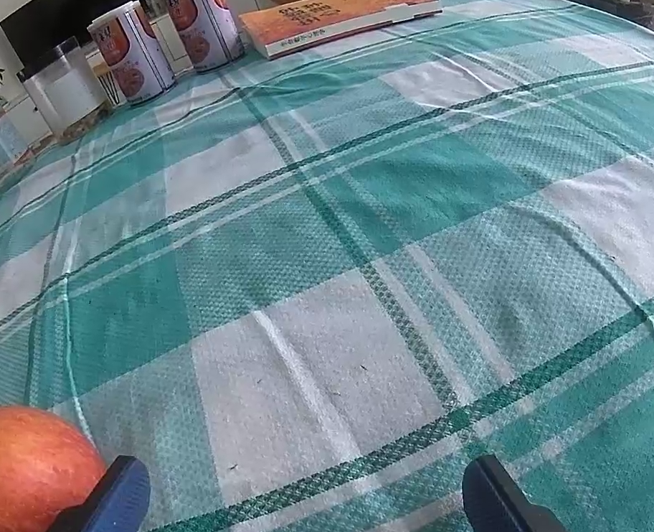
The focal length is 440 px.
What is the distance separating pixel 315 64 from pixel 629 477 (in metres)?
0.390

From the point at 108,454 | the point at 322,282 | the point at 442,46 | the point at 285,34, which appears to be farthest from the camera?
the point at 285,34

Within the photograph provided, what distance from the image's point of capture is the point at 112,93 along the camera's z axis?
18.86 inches

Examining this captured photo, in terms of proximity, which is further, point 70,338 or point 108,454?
point 70,338

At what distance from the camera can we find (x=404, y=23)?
16.88 inches

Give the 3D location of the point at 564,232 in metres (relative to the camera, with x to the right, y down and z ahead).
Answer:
(0.101, -0.018, 0.171)

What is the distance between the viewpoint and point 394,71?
0.325 meters

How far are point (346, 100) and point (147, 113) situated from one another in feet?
0.790

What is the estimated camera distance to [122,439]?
14.8 centimetres

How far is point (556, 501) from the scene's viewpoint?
0.327 feet

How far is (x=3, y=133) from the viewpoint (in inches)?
16.35

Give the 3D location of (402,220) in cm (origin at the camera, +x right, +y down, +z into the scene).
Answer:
(3.4, -2.1, 19.9)

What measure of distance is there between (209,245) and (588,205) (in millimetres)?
187

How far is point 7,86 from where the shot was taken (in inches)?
85.36

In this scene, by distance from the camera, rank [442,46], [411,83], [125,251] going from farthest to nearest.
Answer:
[442,46] → [411,83] → [125,251]

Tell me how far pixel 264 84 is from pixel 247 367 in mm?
296

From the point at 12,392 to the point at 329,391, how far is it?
0.576 feet

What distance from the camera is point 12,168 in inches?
17.25

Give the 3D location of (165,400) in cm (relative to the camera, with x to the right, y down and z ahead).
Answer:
(-6.3, 5.1, 15.7)

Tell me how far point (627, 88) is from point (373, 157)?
0.212 meters

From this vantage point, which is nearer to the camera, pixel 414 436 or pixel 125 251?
pixel 414 436

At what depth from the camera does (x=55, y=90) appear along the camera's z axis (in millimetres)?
416
